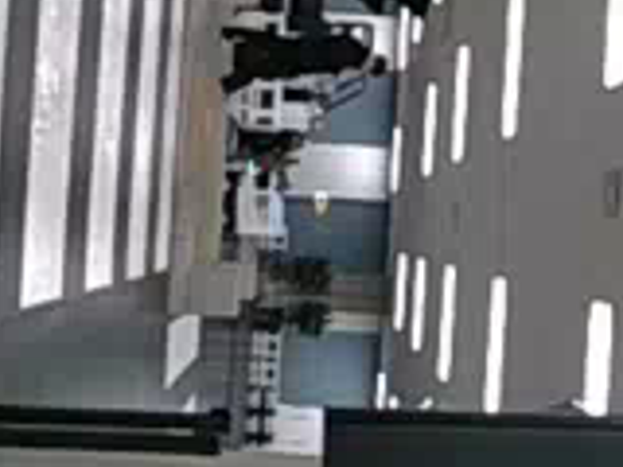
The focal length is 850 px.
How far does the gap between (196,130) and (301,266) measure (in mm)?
5316

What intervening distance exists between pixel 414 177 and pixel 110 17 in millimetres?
7539

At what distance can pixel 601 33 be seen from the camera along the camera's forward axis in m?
4.80

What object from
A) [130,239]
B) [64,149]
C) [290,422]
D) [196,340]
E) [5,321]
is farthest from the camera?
[290,422]

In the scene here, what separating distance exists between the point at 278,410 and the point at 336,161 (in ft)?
12.31

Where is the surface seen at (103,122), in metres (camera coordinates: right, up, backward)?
(-1.051, 0.564, -4.325)

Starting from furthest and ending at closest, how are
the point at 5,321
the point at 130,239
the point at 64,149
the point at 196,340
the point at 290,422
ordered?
the point at 290,422
the point at 196,340
the point at 130,239
the point at 64,149
the point at 5,321

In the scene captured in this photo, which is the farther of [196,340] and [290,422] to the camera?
[290,422]

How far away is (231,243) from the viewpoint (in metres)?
9.56

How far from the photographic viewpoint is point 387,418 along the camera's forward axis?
1791 millimetres

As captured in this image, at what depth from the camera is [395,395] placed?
11.39 metres

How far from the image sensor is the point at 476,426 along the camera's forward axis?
1788 millimetres

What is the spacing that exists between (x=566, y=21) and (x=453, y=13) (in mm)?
4071

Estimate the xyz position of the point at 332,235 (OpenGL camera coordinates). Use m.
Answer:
(0.334, -0.029, -12.528)

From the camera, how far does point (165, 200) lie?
6221mm

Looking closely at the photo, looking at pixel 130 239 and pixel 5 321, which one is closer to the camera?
pixel 5 321

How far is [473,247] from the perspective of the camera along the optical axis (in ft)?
25.10

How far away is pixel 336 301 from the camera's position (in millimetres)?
12350

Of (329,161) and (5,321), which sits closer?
(5,321)

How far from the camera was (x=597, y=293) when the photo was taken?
14.842ft

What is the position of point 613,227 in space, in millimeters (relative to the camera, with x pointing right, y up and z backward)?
(1596, 31, -4381)

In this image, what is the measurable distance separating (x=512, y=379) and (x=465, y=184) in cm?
260.0

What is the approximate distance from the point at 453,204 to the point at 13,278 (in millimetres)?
6086
